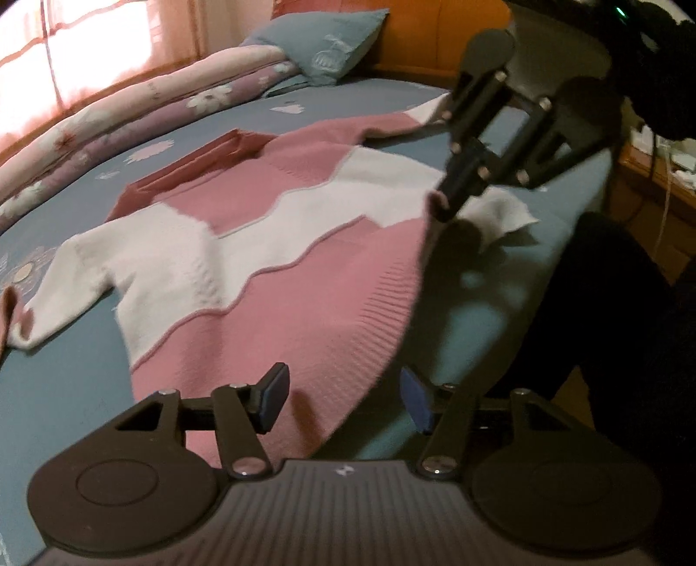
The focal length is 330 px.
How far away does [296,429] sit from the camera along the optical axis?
15.8cm

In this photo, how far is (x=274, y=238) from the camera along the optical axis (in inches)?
12.95

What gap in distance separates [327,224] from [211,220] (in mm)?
152

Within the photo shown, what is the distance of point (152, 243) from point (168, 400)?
13.07 inches

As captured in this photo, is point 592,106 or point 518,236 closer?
point 592,106

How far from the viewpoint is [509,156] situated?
164 millimetres

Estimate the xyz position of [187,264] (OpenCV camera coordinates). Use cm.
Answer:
(-15.2, -2.8, 29.1)

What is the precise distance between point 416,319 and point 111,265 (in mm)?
324

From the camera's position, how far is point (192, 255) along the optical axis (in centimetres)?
30.4

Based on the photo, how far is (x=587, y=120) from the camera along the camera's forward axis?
0.402 ft

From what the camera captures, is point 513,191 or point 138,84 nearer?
point 513,191

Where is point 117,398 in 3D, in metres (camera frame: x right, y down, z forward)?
(-0.187, 0.087, 0.211)

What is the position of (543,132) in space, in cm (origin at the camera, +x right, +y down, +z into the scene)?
(11.8, -9.6, 14.7)

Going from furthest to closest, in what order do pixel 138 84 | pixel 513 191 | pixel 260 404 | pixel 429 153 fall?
pixel 138 84 → pixel 429 153 → pixel 513 191 → pixel 260 404

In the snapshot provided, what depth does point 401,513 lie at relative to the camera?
0.154 ft

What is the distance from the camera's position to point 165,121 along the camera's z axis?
816mm

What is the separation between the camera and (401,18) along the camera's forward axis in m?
0.851

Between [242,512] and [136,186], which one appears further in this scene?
[136,186]

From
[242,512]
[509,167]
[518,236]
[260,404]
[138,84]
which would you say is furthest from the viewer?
[138,84]

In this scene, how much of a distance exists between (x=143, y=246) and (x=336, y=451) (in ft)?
1.073

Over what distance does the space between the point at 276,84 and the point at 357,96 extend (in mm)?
376

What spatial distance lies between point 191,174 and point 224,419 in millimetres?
502

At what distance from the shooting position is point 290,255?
307 millimetres
